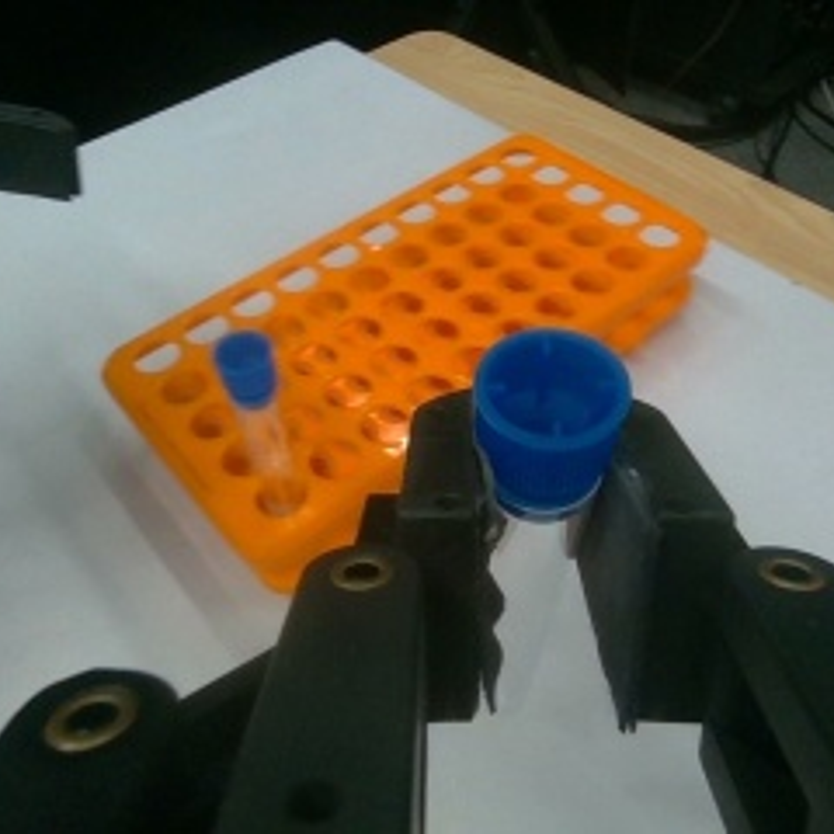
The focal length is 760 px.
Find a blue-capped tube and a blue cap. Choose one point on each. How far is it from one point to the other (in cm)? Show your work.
Blue-capped tube: pixel (241, 352), depth ≈ 20.3 cm
Blue cap: pixel (554, 390), depth ≈ 8.4 cm
Difference across the image ≈ 7.0 cm
Depth difference = 20.3 - 8.4 = 11.9 cm
Distance = √(difference across the image² + depth difference²) = √(7.0² + 11.9²) = 13.8 cm
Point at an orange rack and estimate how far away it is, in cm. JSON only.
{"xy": [522, 244], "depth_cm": 35.0}
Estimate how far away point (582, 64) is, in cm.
152.6
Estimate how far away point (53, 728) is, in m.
0.055
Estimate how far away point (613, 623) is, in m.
0.084
